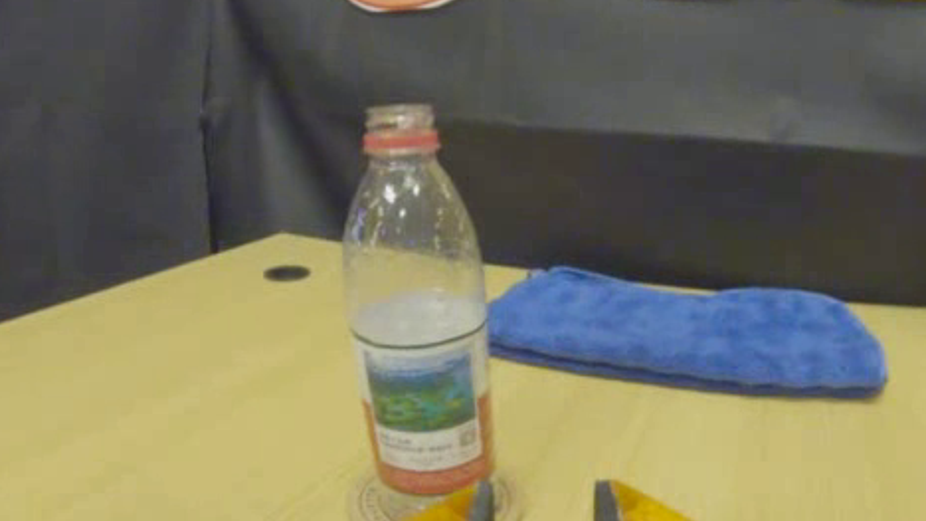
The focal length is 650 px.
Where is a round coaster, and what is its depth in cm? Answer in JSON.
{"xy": [376, 506], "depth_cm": 31.7}
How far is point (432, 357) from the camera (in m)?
0.259
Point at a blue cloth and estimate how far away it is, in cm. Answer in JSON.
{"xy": [762, 343], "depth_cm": 50.0}
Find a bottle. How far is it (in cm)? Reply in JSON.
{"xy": [412, 238], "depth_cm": 24.9}
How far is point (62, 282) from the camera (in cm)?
90.0
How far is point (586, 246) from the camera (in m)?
0.793
